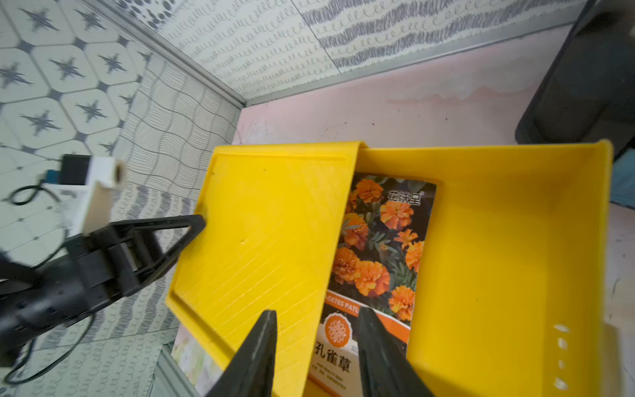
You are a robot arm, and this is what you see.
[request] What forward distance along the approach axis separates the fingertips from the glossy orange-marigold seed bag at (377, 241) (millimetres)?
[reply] Approximately 91 millimetres
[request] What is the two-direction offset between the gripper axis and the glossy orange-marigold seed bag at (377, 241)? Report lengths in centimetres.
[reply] 5.3 centimetres right and 3.0 centimetres down
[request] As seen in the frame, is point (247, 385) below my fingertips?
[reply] Yes
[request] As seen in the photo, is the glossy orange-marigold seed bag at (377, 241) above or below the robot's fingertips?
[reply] Above
